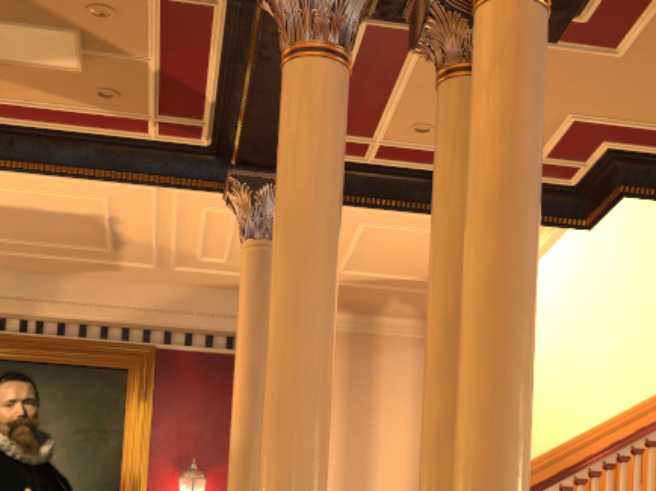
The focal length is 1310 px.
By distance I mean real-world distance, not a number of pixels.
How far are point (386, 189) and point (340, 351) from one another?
4.76 m

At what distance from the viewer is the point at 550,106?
9.64 metres

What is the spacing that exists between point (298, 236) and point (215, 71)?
2832mm

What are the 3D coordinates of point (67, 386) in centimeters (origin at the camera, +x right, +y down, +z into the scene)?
(-283, 152, 1455)

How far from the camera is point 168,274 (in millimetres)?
14335

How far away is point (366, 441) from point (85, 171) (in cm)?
571

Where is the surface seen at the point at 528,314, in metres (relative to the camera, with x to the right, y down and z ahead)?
(0.91, 0.31, 6.03)

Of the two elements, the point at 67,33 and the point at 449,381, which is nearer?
the point at 449,381

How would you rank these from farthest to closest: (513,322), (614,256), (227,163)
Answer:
(614,256) > (227,163) > (513,322)

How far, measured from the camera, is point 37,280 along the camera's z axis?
1448 cm

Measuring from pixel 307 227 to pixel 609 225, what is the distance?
1002 centimetres

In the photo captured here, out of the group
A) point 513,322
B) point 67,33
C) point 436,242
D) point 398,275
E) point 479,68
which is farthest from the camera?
point 398,275

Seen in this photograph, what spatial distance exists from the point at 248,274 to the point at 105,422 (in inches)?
198

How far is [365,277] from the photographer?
46.1 ft

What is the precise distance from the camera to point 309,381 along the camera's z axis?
663 cm

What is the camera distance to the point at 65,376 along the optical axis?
14578 millimetres

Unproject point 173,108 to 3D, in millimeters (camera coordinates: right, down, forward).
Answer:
(-1128, -944, 10057)

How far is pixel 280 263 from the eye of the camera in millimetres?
6854

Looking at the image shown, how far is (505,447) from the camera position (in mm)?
5798

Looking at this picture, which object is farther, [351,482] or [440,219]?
[351,482]

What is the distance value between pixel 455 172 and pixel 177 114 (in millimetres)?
3583

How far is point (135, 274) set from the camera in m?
14.4

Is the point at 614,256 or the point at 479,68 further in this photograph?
the point at 614,256
